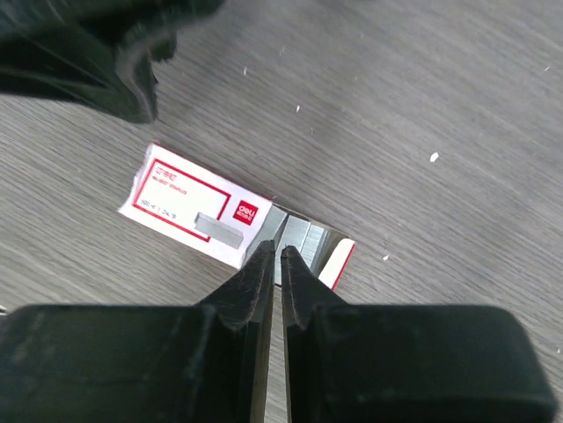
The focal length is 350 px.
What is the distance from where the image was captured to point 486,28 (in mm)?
192

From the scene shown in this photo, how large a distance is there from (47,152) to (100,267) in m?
0.066

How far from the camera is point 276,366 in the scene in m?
0.187

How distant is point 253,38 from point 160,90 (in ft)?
0.187

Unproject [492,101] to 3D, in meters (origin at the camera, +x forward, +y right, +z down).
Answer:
(0.193, 0.118, -0.062)

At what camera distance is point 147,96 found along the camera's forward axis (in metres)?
0.123

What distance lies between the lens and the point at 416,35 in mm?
190

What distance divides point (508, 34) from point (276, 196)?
0.160 metres

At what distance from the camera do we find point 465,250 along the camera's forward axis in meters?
0.193

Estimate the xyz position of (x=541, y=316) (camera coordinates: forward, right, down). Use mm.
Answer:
(196, 149, 61)

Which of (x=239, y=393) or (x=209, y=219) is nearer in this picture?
(x=239, y=393)

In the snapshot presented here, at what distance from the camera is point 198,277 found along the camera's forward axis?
18.4 cm

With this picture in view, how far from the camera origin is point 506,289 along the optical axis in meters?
0.194

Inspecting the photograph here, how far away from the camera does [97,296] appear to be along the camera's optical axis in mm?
181

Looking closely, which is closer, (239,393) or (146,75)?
(239,393)

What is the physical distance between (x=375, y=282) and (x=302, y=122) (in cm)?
9.6

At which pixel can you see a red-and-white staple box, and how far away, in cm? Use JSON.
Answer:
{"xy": [189, 203], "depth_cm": 17.1}

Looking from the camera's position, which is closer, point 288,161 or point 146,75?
point 146,75
